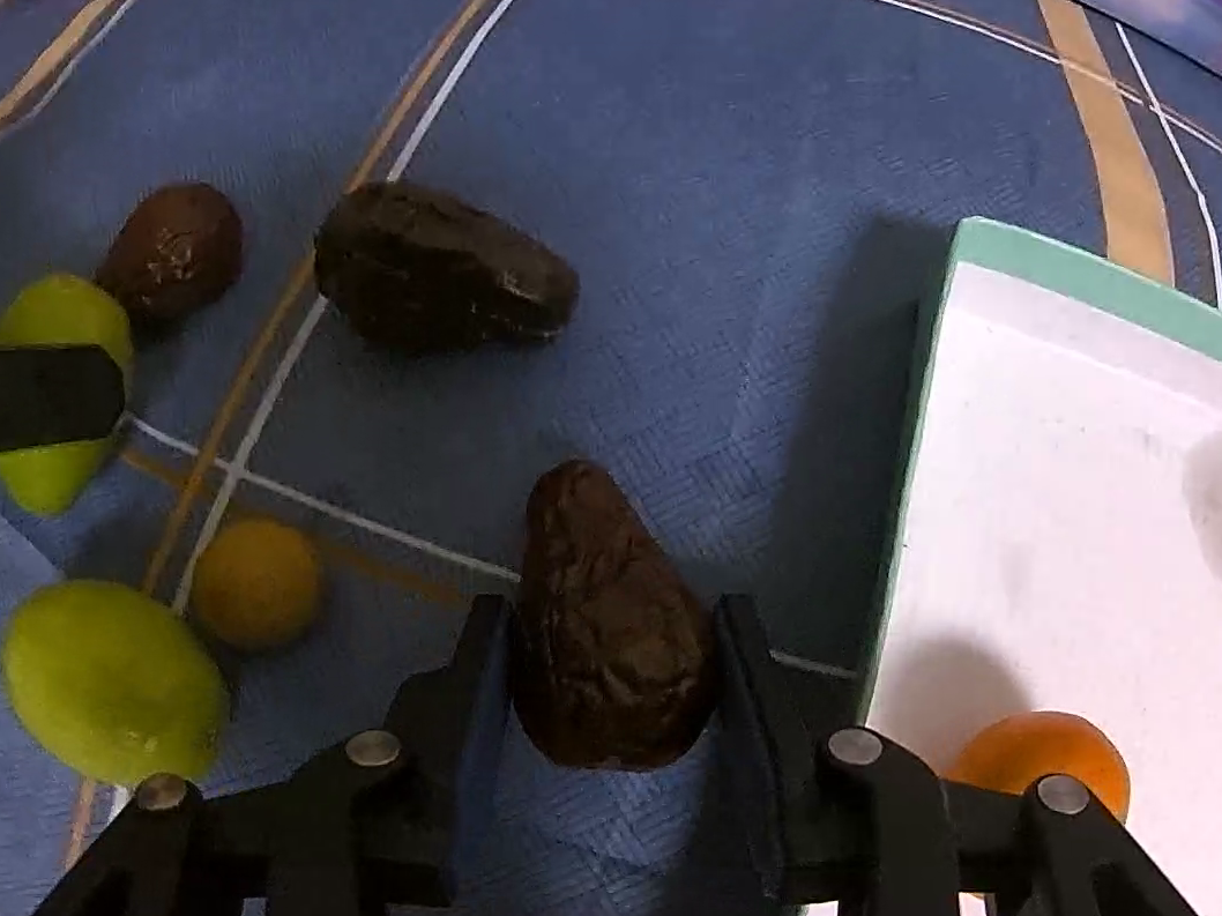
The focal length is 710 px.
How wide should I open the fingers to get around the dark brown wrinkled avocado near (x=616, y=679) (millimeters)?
It measures about 30 millimeters.
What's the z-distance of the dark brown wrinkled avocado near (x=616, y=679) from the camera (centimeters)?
I'd say 10.1 centimeters.
